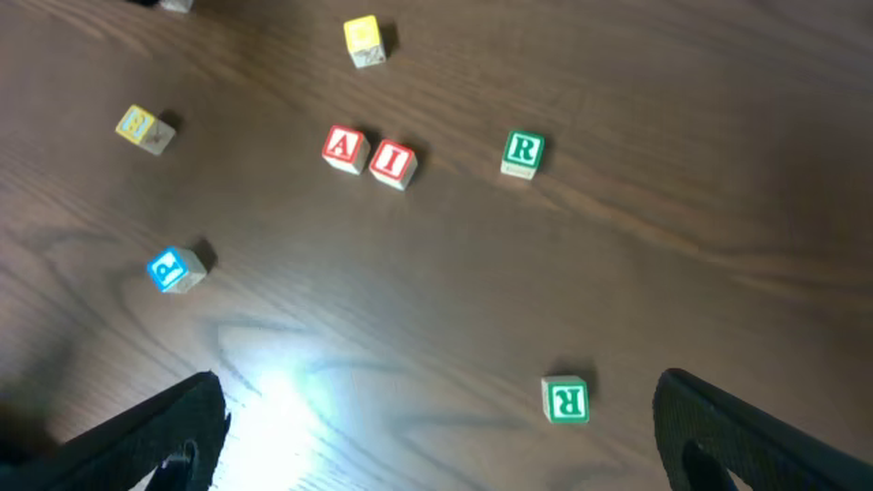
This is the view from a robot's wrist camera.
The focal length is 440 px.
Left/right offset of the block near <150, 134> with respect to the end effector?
left: 267mm
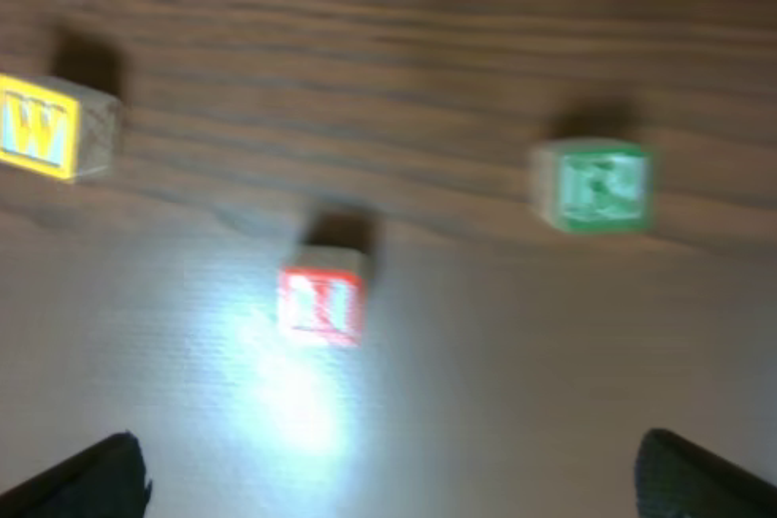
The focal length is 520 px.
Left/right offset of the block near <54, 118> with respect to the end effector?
left: 115mm
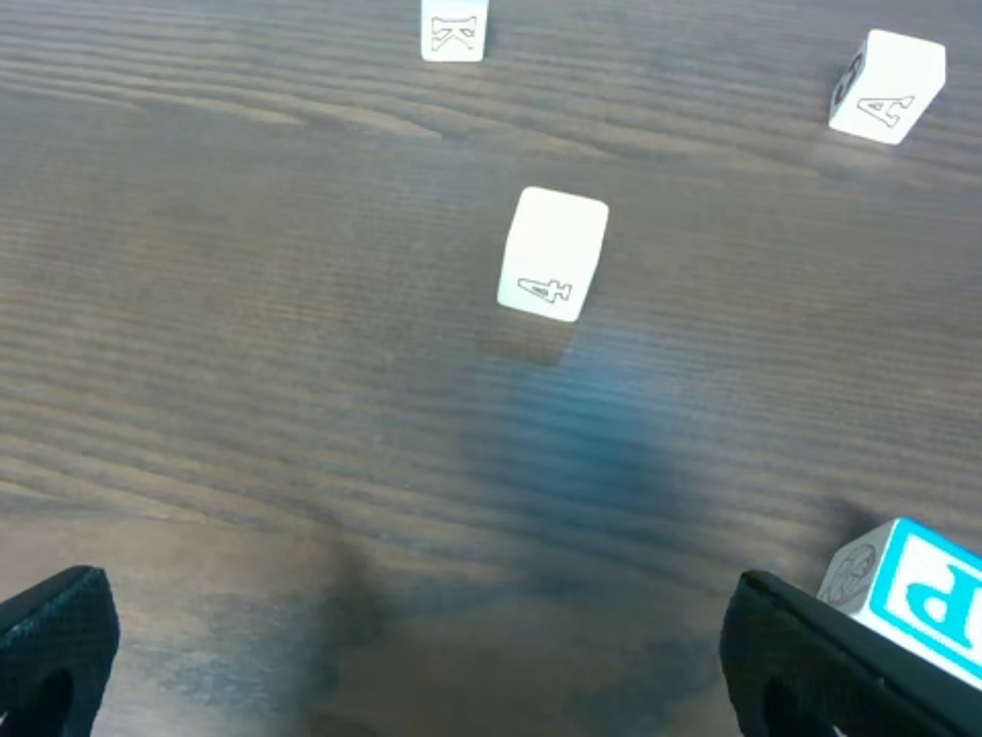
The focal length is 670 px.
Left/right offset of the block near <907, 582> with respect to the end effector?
right: 119mm
